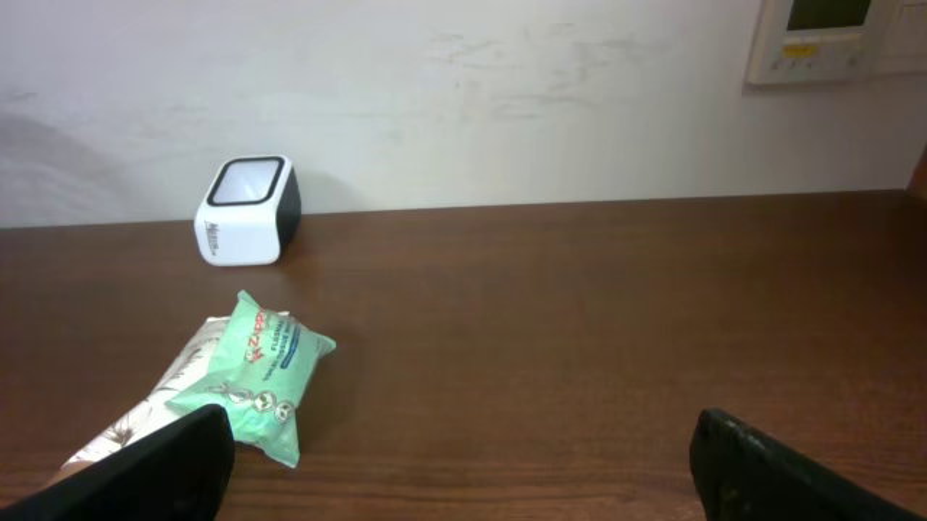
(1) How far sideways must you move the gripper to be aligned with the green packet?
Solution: Left: 0.131 m.
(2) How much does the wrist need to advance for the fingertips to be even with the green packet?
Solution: ~0.191 m.
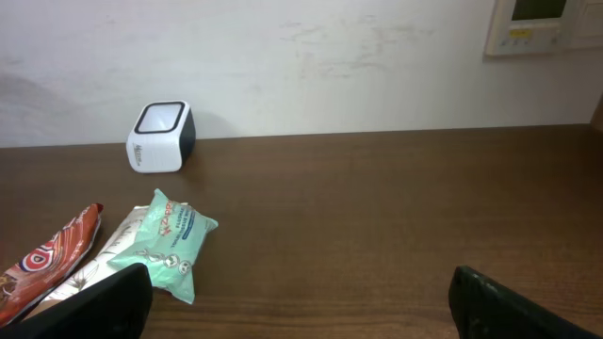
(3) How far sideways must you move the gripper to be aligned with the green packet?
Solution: Left: 0.130 m.
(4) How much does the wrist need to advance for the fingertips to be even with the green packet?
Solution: ~0.189 m.
